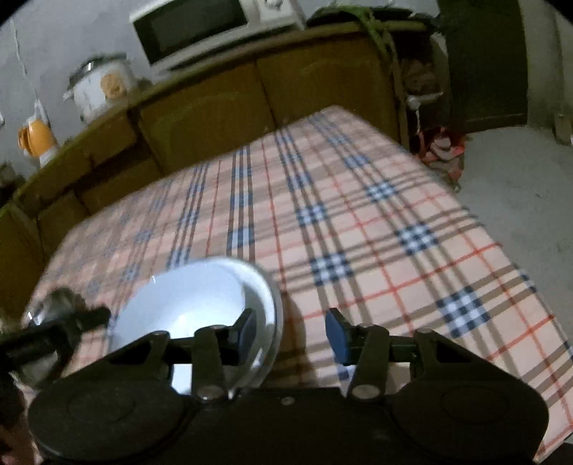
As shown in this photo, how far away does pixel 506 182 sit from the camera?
2.900 feet

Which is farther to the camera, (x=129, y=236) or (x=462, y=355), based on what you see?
(x=129, y=236)

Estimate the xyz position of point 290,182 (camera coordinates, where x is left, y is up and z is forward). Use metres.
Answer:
(-0.005, 0.112, 0.428)

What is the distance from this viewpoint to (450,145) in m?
0.902

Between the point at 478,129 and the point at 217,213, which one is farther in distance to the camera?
the point at 478,129

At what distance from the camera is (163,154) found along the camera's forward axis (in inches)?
28.19

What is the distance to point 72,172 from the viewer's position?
0.667 m

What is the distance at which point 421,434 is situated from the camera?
38mm

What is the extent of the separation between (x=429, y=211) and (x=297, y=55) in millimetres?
569

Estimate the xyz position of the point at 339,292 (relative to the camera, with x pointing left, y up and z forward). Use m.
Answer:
(-0.049, -0.039, 0.249)

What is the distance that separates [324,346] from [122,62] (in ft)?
3.689

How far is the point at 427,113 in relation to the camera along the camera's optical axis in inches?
32.99

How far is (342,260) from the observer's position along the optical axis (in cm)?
27.5

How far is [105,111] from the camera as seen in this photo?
695mm

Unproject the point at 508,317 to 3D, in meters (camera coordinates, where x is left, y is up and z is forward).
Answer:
(-0.188, -0.057, 0.165)

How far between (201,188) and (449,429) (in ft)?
1.758

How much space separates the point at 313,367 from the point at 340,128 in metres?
0.499

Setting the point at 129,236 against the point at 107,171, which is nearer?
the point at 129,236

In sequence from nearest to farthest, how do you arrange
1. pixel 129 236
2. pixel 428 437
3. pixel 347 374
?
pixel 428 437, pixel 347 374, pixel 129 236

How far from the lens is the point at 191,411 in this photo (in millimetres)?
49

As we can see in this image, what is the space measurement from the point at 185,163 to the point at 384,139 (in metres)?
0.582

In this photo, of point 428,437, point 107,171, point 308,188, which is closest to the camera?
point 428,437

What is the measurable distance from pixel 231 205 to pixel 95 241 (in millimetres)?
375
